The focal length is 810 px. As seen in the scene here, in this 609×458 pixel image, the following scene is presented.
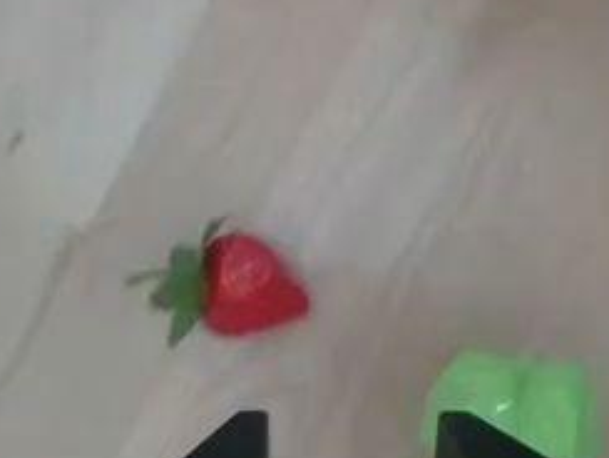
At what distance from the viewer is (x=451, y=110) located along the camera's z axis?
0.835 ft

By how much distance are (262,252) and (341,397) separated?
5.4cm

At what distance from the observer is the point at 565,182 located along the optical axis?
9.77 inches

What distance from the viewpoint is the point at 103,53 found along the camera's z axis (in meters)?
0.271

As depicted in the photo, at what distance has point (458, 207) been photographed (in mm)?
252

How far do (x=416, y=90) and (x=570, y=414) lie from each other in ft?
0.355

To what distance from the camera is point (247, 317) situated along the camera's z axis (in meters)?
0.239

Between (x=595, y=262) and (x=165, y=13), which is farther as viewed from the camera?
(x=165, y=13)

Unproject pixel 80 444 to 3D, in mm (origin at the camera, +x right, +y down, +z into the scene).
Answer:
(-76, 72, 263)

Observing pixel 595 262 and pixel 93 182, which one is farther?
pixel 93 182

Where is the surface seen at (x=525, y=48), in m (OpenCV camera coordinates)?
(0.067, -0.054, 0.253)

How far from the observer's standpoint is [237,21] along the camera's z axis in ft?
0.871

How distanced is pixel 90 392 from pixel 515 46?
175mm

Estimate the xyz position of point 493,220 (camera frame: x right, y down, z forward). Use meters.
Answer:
(0.058, -0.002, 0.250)

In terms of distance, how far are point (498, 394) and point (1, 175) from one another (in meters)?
0.177

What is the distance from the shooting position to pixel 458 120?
0.254 m

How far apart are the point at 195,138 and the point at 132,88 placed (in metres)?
0.027

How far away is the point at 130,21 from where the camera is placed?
0.887ft

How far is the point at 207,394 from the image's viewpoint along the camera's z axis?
259mm

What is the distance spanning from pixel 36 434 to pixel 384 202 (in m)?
0.140
